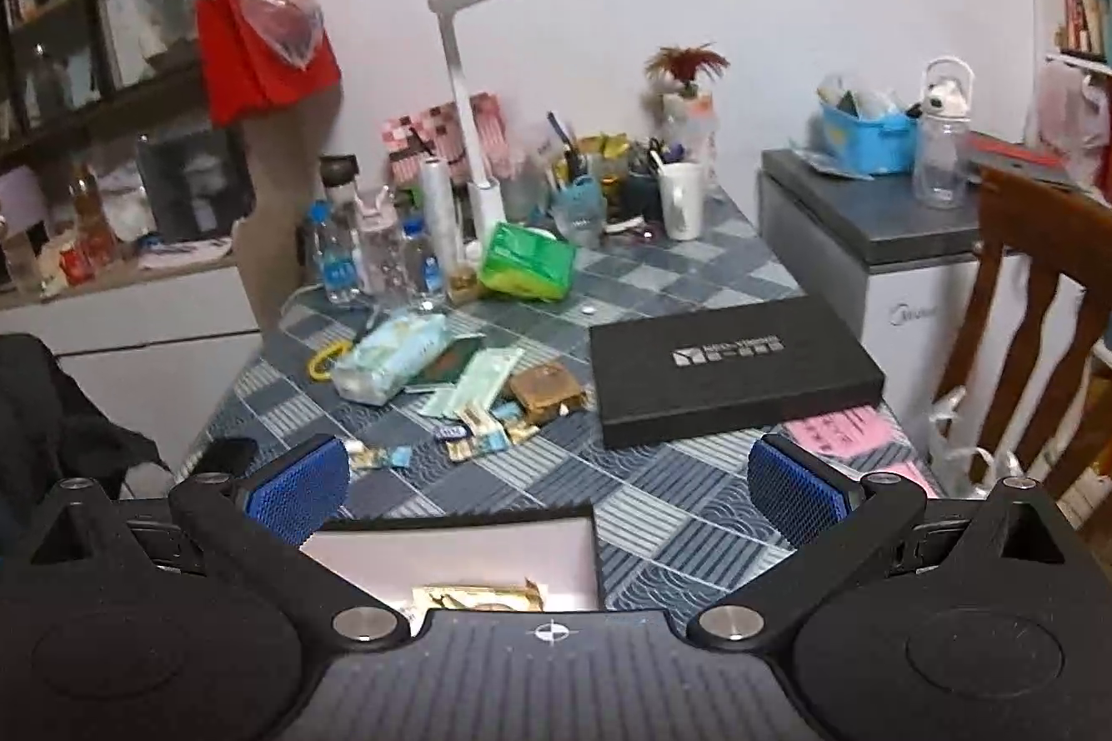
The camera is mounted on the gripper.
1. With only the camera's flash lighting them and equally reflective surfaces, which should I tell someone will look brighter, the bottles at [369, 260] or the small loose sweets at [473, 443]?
The small loose sweets.
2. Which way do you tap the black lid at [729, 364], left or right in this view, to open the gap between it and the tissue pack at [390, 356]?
Right.
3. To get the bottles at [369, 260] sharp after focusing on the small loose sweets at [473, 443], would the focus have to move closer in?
No.
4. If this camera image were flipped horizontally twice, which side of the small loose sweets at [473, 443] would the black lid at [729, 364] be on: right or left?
Right.
